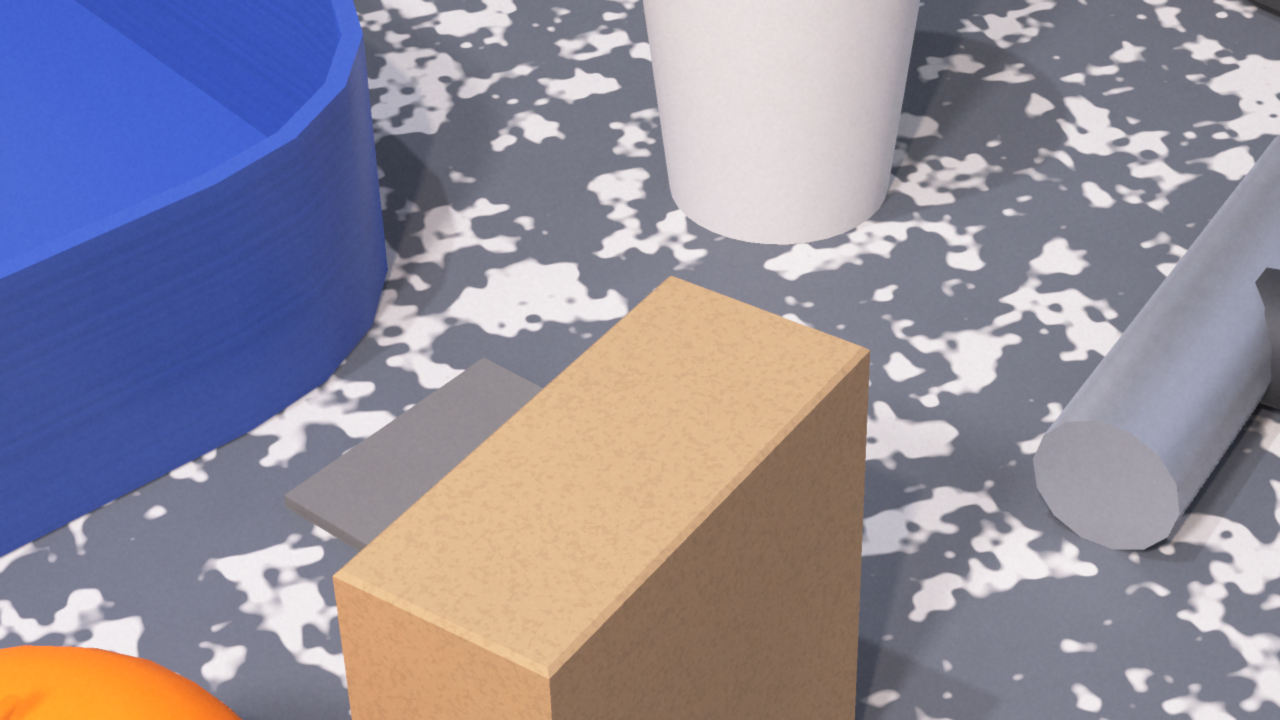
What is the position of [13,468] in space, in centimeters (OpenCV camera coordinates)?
(-10.8, 1.9, 42.2)

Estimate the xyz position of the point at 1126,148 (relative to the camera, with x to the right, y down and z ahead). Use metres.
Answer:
(0.105, -0.045, 0.526)

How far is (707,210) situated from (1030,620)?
128 millimetres

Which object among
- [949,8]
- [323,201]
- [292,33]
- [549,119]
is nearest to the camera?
[323,201]

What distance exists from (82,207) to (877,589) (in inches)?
7.71

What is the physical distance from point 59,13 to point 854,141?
20.4cm

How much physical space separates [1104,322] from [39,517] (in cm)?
20.5

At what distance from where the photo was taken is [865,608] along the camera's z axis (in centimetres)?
41.5

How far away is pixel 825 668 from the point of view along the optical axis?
36.3 centimetres

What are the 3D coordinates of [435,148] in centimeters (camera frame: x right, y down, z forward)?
(-4.4, -4.6, 53.3)

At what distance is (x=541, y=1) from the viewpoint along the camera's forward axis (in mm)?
583

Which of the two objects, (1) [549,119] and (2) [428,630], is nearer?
(2) [428,630]

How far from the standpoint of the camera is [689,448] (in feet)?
1.050

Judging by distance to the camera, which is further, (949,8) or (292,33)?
(949,8)

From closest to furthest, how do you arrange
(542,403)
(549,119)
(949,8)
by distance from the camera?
(542,403) < (549,119) < (949,8)

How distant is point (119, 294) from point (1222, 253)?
0.651 ft

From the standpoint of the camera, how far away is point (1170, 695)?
397 millimetres

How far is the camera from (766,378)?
0.331m

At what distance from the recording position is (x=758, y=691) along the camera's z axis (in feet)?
1.129

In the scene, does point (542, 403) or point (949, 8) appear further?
point (949, 8)

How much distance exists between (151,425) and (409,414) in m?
0.048

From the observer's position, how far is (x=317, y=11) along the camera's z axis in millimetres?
486

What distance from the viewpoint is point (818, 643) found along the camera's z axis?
35.7 centimetres
